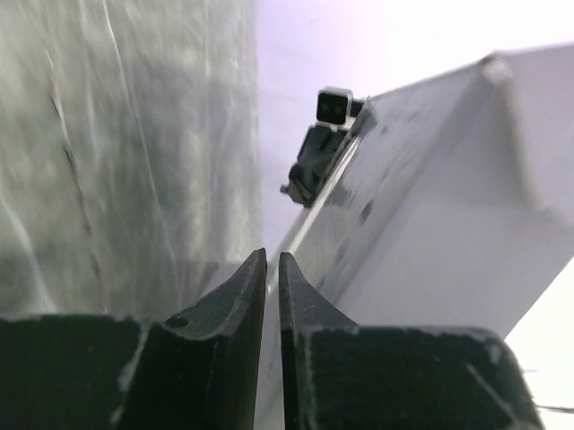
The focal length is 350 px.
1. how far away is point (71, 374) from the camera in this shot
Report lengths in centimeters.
Point (71, 374) appears at a camera distance of 3.1 cm.
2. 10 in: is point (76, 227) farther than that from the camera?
No
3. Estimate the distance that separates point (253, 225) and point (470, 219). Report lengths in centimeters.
The distance of point (253, 225) from point (470, 219) is about 55.0 cm.
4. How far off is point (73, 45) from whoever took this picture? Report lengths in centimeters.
Along the camera's viewing axis, point (73, 45) is 15.0 cm out.
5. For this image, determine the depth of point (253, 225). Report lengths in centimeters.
Measured from the camera, point (253, 225) is 66.7 cm away.
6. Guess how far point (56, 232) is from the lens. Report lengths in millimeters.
Point (56, 232) is at a depth of 142 mm.
